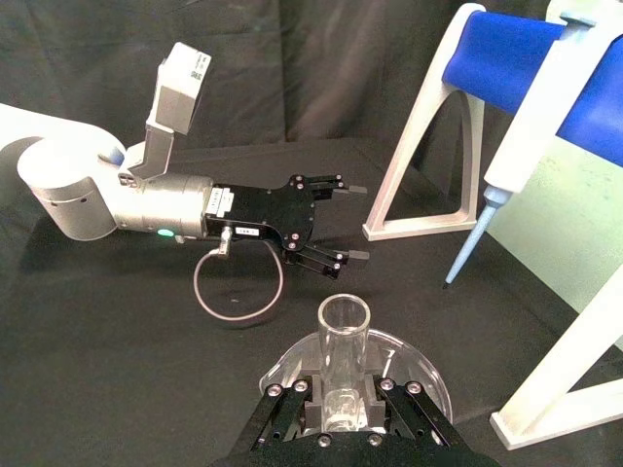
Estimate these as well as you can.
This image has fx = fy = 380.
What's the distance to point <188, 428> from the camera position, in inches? 11.7 inches.
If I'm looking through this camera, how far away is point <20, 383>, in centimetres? About 32.5 centimetres.
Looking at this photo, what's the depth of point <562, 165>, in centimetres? The depth is 72.4 centimetres.
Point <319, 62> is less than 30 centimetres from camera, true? Nope.
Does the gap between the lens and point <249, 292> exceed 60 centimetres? Nope.
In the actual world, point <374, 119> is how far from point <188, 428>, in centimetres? It's about 66.6 centimetres.
